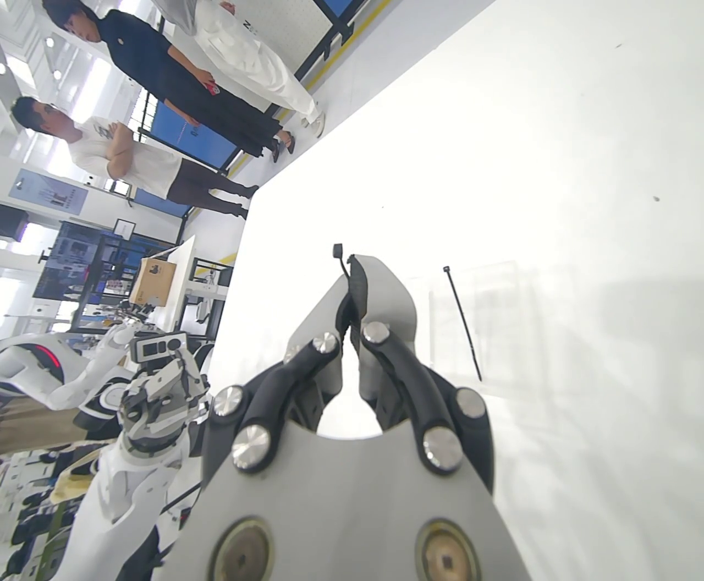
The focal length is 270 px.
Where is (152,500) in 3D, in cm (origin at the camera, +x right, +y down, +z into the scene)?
(-31.1, 33.6, 36.6)

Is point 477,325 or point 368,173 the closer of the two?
point 477,325

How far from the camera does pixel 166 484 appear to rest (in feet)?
1.24

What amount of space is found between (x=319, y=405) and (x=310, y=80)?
287.9 cm

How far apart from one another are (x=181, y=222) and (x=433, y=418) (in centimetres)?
517.1

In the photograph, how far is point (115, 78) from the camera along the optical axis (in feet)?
10.67

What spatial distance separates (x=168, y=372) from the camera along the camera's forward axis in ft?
0.90

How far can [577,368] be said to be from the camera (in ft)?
0.57

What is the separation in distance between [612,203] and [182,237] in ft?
16.93

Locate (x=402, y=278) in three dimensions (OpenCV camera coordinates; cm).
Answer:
(5.4, 0.1, 29.6)

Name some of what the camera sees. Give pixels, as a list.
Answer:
- black zip tie (336,251)

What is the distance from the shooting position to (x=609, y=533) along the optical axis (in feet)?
0.47

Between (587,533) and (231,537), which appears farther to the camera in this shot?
(587,533)

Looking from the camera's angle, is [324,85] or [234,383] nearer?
[234,383]

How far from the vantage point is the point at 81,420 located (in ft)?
4.57

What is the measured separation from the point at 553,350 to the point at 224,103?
102.44 inches

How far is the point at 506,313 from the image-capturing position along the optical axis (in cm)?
21.2

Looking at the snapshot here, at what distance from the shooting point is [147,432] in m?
0.30
